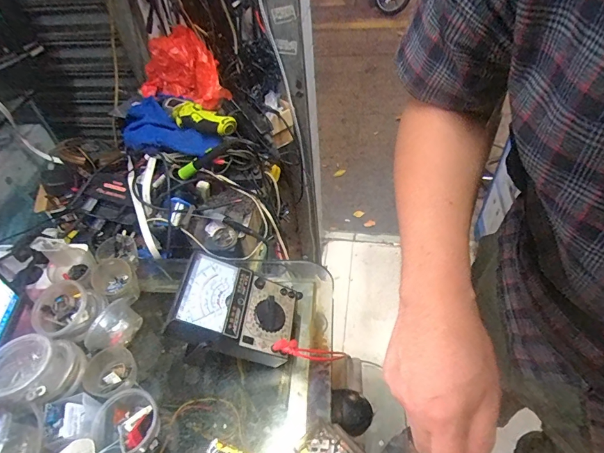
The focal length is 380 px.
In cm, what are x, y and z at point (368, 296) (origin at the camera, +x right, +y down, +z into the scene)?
(27.5, 29.1, 158.5)

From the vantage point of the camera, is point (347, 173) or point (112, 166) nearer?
point (112, 166)

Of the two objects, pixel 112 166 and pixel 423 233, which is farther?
pixel 112 166

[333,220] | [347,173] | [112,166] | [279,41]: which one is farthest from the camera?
[347,173]

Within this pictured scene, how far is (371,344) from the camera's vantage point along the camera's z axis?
4.785ft

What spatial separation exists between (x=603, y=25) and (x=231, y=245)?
2.141ft

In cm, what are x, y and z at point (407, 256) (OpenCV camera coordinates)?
(9.9, 2.8, 35.8)

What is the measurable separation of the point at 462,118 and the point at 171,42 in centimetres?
79.4

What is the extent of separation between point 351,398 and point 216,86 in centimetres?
74.8

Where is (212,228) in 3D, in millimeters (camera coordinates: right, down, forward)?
(-189, 3, 810)

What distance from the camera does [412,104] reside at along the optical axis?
42.5 centimetres

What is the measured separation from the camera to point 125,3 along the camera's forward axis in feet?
3.202

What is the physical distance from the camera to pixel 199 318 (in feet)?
1.583

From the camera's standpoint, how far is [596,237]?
266 mm

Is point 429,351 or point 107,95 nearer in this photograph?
point 429,351

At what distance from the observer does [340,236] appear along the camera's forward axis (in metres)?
1.904

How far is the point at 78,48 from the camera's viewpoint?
1150mm

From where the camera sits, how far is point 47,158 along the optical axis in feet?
3.544

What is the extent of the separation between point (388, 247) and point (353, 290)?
310mm

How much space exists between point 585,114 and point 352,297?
1.410m

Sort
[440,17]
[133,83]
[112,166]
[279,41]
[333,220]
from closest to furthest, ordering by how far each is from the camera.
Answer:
[440,17] → [112,166] → [279,41] → [133,83] → [333,220]

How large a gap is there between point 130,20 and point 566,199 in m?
1.111

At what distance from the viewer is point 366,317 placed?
4.997 feet
